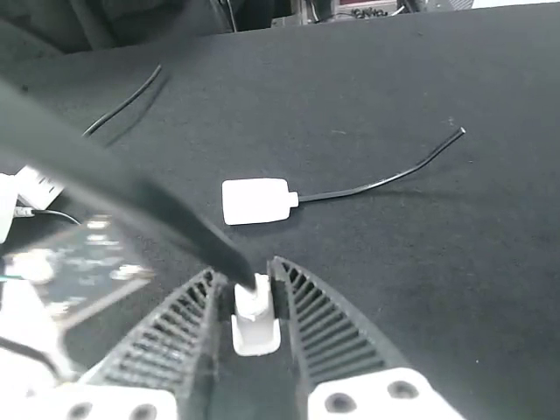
how wide would u say the small white plug near [259, 200] is

32 mm

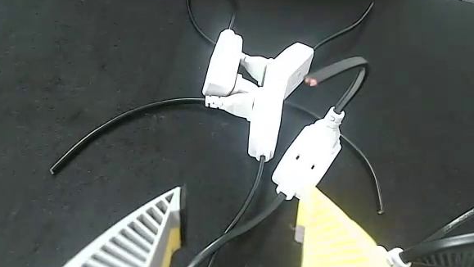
how wide would u say the white plug near [307, 159] is

29 mm

